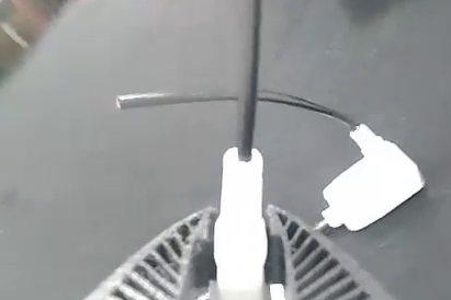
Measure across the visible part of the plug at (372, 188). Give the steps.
Real size ≈ 5.6 cm
Edge pixels: (353, 230), (394, 144)
Apparent size = √((394 − 353)² + (230 − 144)²) = 95 px
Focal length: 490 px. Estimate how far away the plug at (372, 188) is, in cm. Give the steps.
Depth = focal length × real size ÷ apparent size = 490 × 5.6 ÷ 95 = 28.9 cm
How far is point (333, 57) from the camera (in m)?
0.393
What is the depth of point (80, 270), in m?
0.391
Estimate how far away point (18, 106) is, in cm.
63.8
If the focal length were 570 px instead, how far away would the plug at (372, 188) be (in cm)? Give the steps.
Depth = focal length × real size ÷ apparent size = 570 × 5.6 ÷ 95 = 33.6 cm
